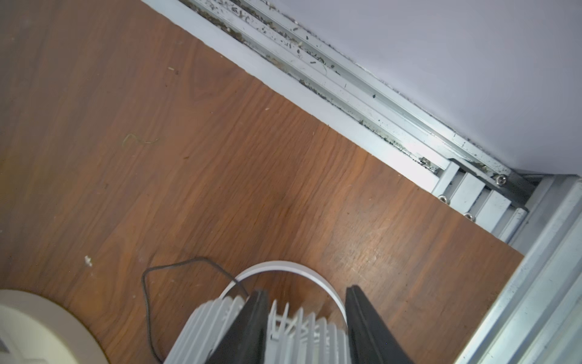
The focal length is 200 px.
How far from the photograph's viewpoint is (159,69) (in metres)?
0.191

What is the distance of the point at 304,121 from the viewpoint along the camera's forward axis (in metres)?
0.184

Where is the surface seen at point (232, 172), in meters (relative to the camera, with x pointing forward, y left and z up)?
(0.189, 0.057, 0.009)

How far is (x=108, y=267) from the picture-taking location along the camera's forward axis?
7.82 inches

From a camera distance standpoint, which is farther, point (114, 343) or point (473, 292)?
point (114, 343)

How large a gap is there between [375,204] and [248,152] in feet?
0.404

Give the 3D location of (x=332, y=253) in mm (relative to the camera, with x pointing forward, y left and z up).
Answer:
(187, -34, -60)

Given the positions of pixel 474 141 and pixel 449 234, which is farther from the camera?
pixel 474 141

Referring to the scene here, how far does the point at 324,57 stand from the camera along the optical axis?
20.4cm

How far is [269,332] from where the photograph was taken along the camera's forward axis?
0.345 feet

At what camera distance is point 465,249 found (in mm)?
179

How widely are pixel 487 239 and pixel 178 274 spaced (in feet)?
0.928

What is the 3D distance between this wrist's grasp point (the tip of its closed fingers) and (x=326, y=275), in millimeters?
101

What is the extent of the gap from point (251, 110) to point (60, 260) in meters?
0.234

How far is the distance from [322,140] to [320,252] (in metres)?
0.095

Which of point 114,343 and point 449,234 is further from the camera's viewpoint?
point 114,343

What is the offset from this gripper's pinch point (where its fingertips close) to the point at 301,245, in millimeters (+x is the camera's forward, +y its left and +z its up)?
(93, -1, -3)

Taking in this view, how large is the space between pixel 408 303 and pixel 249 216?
161 millimetres

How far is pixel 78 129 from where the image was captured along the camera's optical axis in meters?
0.197

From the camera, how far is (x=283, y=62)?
20.4 centimetres

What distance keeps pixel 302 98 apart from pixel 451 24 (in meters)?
0.112

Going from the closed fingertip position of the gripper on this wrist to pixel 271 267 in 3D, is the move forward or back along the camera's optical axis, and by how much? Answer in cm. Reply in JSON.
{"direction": "forward", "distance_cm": 9.2}

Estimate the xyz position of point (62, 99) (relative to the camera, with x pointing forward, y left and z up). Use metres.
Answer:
(0.198, 0.226, 0.076)

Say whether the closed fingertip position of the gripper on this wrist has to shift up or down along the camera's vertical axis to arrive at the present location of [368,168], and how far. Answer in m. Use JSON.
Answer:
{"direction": "up", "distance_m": 0.063}

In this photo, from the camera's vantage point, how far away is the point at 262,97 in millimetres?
185
